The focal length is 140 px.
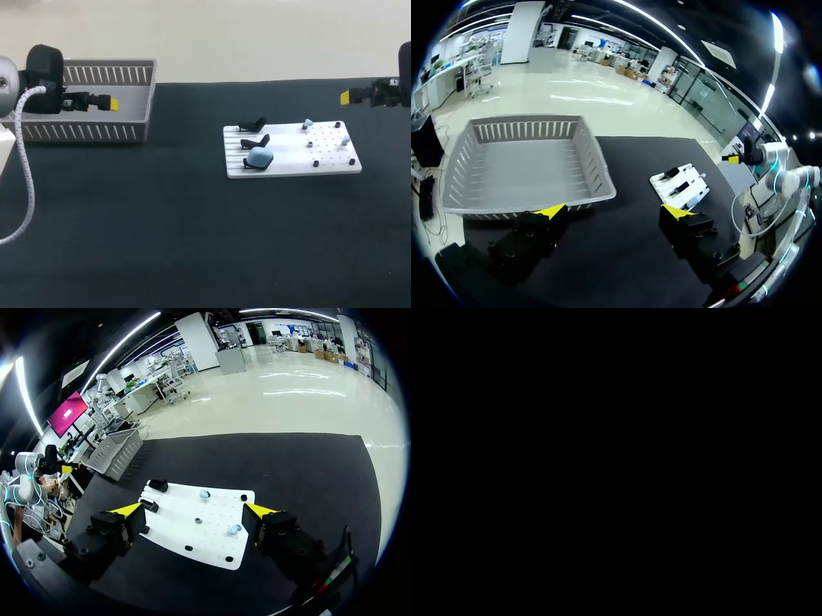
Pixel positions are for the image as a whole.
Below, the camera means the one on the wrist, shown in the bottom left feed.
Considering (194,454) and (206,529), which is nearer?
(206,529)

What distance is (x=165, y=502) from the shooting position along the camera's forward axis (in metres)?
0.313

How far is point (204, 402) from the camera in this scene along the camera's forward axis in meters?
2.457

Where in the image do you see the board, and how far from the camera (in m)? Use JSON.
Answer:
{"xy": [193, 533], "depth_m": 0.239}

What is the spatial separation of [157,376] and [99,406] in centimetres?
183.7

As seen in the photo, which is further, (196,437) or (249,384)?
(249,384)

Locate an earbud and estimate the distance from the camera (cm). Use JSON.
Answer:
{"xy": [204, 494], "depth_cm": 26.8}

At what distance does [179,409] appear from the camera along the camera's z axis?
267.5cm

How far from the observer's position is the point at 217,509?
25.5cm

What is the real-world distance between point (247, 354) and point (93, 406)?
580.6 cm

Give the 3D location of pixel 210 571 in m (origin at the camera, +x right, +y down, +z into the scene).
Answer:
(0.023, 0.202, 0.177)

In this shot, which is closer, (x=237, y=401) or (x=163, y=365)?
(x=237, y=401)

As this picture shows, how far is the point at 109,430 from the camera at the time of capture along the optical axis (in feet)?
6.955

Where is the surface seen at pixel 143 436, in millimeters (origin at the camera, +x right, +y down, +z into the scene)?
(-1069, -431, 2517)

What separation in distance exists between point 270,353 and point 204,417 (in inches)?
200.26

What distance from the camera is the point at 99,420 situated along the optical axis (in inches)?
91.74

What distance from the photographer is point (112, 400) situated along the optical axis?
12.398 feet

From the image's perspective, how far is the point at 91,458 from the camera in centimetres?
60.8

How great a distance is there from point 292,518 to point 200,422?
202.3cm
